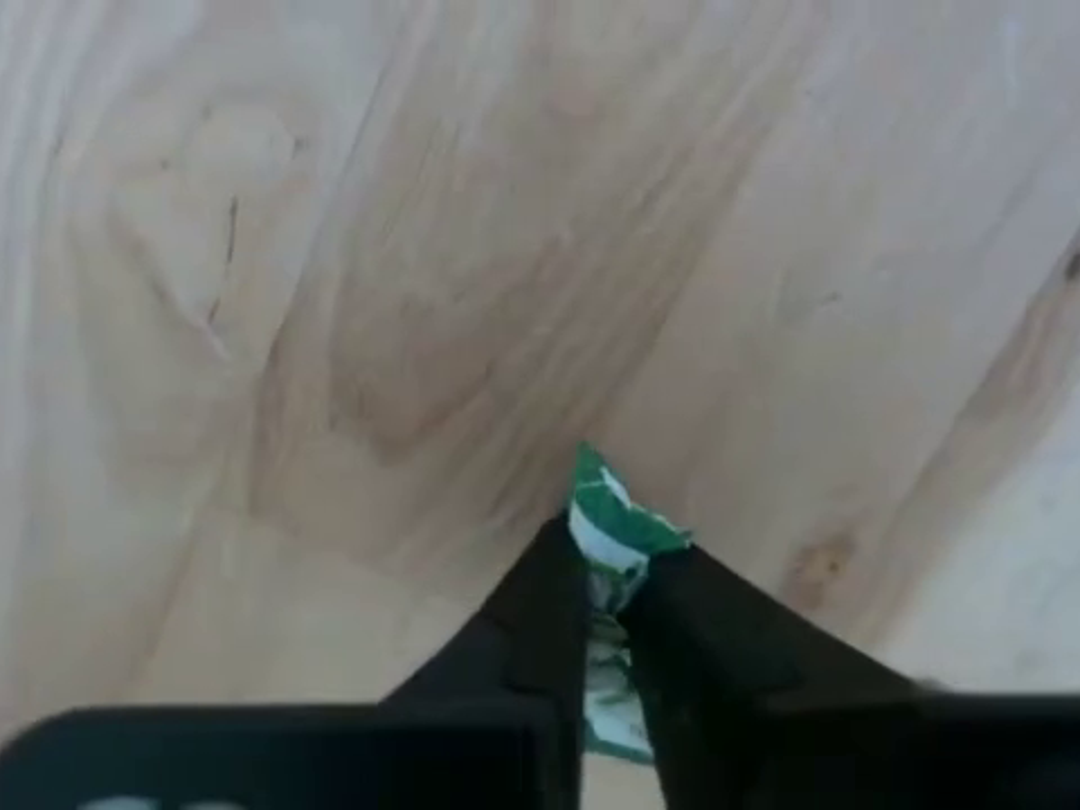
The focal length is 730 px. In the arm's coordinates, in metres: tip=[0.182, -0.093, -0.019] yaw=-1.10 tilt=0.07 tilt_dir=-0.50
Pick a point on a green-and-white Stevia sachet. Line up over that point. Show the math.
Green-and-white Stevia sachet: at (624, 532)
Spot straight below the gripper: (595, 539)
Offset right in the image ≈ 0.001 m
Offset up in the image ≈ 0.007 m
Image right, in the arm's axes = (cos(yaw), sin(yaw)) = (cos(-1.10), sin(-1.10)) = (0.454, -0.891)
Image up, in the arm's axes = (-sin(yaw), cos(yaw)) = (0.891, 0.454)
Move = offset right · image right + offset up · image up = 0.001 · (0.454, -0.891) + 0.007 · (0.891, 0.454) = (0.007, 0.002) m
Goal = tip + move = (0.182, -0.093) + (0.007, 0.002) = (0.189, -0.091) m
Distance to move = √(0.007² + 0.002²) = 0.007 m
Already lined up (within 0.02 m)? 0.007 < 0.02, so yes
